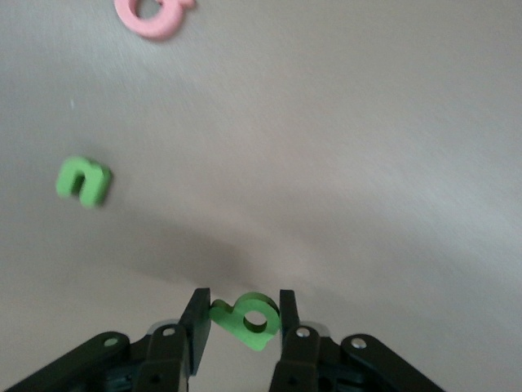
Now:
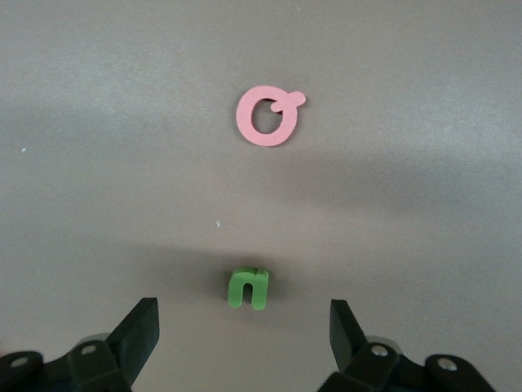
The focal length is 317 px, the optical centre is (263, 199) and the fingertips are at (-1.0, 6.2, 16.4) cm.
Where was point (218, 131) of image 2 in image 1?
[95, 2]
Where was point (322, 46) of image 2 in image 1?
out of view
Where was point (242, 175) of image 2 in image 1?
[108, 59]
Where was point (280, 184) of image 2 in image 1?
[144, 80]
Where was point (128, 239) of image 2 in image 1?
out of view
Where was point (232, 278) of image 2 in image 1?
[65, 161]
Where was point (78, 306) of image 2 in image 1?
out of view
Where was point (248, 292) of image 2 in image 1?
[83, 186]
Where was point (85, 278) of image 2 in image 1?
out of view
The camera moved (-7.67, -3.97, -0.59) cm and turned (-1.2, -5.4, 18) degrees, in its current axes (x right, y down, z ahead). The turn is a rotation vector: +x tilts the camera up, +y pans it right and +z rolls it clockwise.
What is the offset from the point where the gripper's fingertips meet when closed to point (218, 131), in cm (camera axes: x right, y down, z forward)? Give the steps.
In image 1: (95, 2)
Lens distortion: small
Corrected for the turn = (95, 2) rotated by (1.2, 5.4, -18) degrees = (79, 58)
Parallax in x = 79 − 218 = -139 px
Pixels from centre = 79 − 263 = -184 px
Depth = (focal length × move right − pixels from centre × move ahead) / parallax = (317 × (-7.67) − (-184) × (-0.59)) / (-139) = (-2431.39 − 108.56) / (-139) = -2539.95 / (-139) = 18.3 cm
Right of the camera = (x − centre x) × depth / focal length = (218 − 263) × 18.3 / 317 = -2.6 cm
Down from the camera = (y − centre y) × depth / focal length = (131 − 199) × 18.3 / 317 = -3.9 cm
From the fingertips = (right, down, depth) − fingertips = (-2.6, -3.9, 18.3) − (-1.0, 6.2, 16.4) = (-1.6, -10.1, 1.9) cm
Is that point where the fingertips would close? no
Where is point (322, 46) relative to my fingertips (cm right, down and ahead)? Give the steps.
In image 1: out of view, so can't triangulate
Estimated depth ≈ 17.0 cm
Right of the camera = (x − centre x) × depth / focal length = (322 − 263) × 17.0 / 317 = 3.2 cm
Down from the camera = (y − centre y) × depth / focal length = (46 − 199) × 17.0 / 317 = -8.2 cm
From the fingertips = (right, down, depth) − fingertips = (3.2, -8.2, 17.0) − (-1.0, 6.2, 16.4) = (4.2, -14.4, 0.6) cm
Is that point where the fingertips would close? no
